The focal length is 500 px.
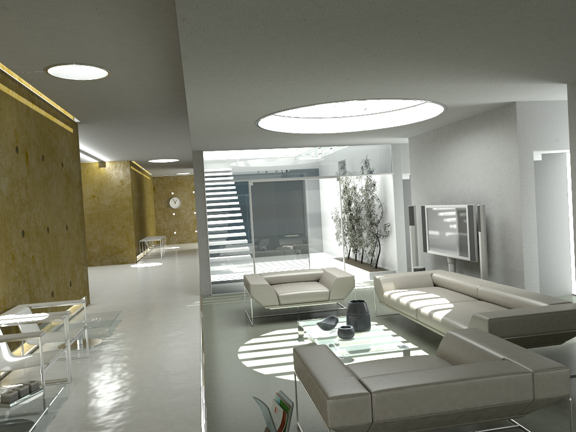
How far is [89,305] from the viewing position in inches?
356

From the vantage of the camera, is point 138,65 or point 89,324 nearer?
point 138,65

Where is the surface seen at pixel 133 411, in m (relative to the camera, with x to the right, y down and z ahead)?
(-1.26, 1.60, 4.08)

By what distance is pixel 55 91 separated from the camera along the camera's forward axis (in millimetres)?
6653

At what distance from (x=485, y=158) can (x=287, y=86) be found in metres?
3.44

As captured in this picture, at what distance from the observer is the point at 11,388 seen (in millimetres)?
3914

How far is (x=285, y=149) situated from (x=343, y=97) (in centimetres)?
439

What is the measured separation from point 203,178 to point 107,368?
467 cm

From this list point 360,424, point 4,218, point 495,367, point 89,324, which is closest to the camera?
point 360,424

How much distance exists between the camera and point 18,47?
487 cm

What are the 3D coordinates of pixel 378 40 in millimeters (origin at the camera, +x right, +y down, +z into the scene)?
(615, -1197, 3397)

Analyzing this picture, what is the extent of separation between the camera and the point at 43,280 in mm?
6590

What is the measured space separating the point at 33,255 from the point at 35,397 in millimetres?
3023

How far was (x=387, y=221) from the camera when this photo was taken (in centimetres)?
1040

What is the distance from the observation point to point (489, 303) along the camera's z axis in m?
5.39

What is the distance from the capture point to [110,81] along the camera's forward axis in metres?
6.33

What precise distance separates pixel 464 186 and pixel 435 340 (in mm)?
2681

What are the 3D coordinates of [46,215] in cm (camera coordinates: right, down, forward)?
(-335, -1, 691)

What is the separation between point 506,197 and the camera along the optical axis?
20.8ft

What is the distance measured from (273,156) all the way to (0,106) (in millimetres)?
4949

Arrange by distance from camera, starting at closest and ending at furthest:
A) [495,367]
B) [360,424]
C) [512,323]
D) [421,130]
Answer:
[360,424] < [495,367] < [512,323] < [421,130]

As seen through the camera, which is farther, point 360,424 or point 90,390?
point 90,390

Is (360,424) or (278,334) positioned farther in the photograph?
(278,334)
